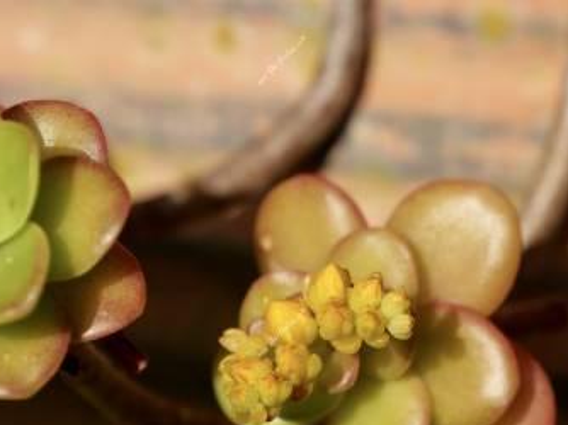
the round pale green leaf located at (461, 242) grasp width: 2cm
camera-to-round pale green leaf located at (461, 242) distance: 30cm
